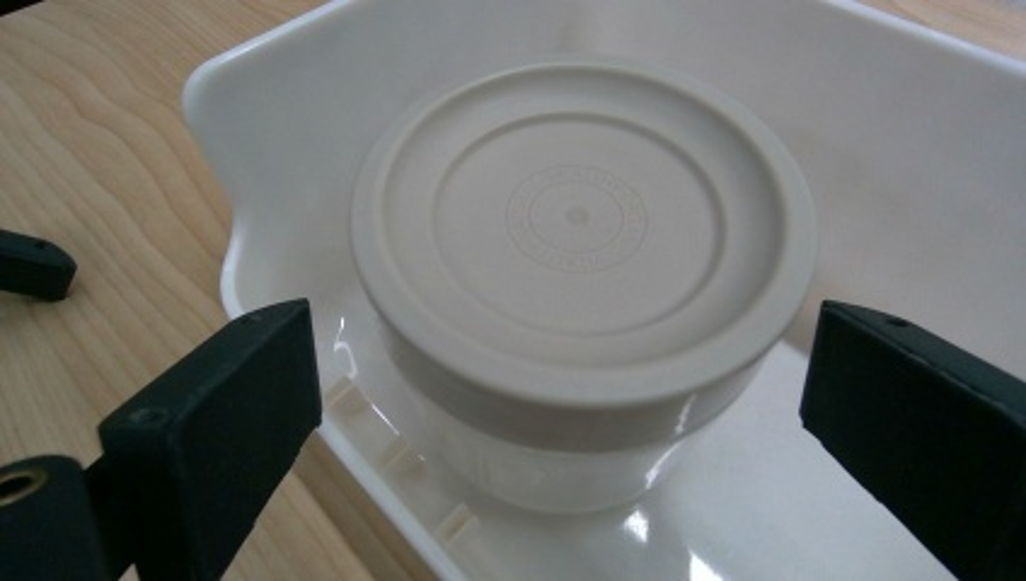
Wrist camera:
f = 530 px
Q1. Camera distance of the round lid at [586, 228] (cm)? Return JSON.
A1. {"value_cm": 9.4}

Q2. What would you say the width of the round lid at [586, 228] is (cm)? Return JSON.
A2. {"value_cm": 7.5}

